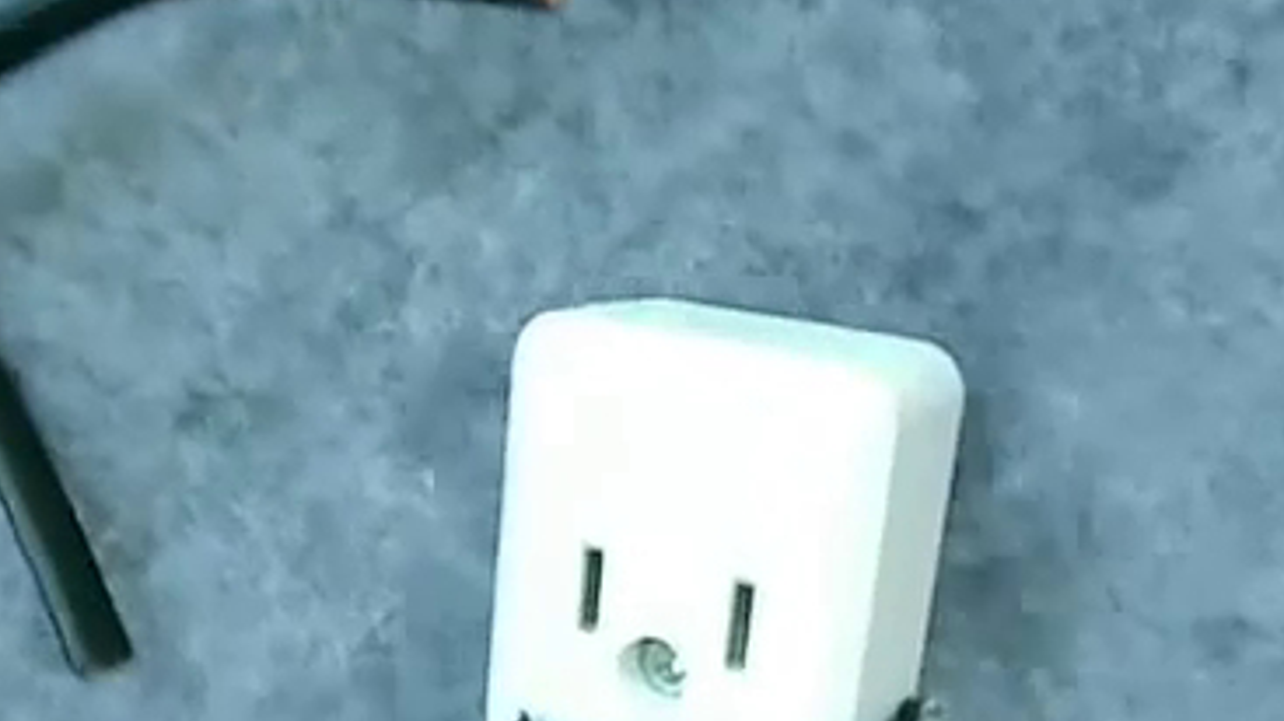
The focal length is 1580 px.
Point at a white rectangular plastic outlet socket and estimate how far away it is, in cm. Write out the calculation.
Position in the image: (718, 540)
Opposite edges: (496, 615), (914, 682)
Apparent span = sqrt((914 - 496)^2 + (682 - 615)^2) = 423 px
Real span: about 3.5 cm
Depth = focal length * real span / apparent span = 1580 * 3.5 / 423 = 13.1 cm
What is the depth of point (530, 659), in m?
0.132
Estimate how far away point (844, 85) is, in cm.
13.0
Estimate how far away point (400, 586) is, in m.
0.148
